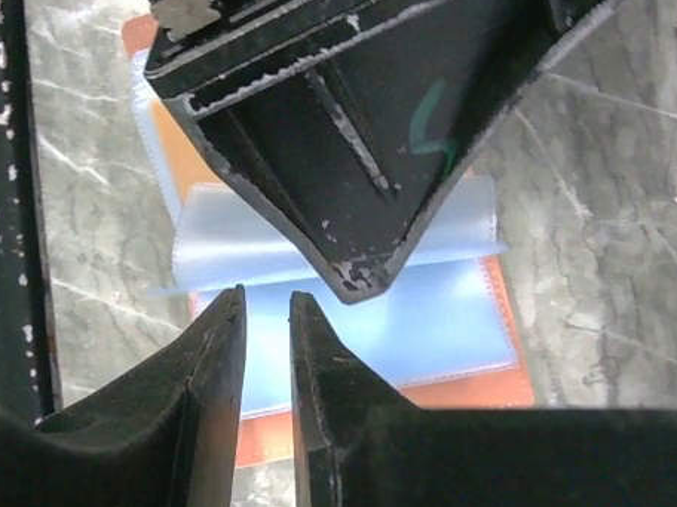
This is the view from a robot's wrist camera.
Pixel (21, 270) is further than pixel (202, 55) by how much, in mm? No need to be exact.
141

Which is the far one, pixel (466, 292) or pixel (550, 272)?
pixel (550, 272)

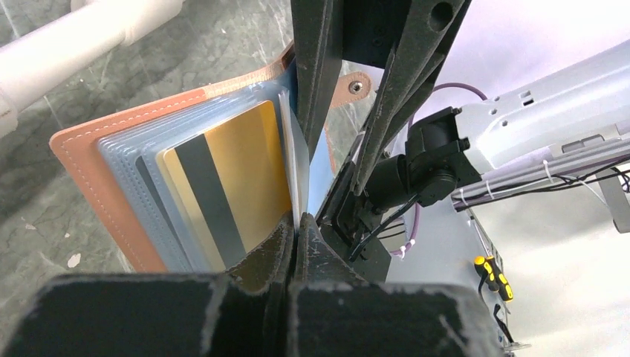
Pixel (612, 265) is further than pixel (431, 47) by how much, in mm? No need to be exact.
806

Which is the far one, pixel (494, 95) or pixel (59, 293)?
pixel (494, 95)

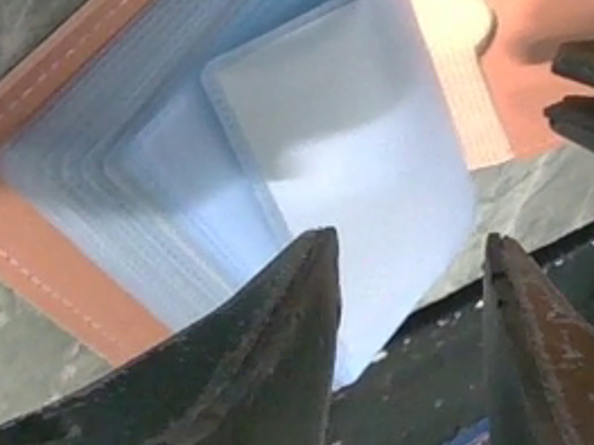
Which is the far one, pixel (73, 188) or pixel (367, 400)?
pixel (367, 400)

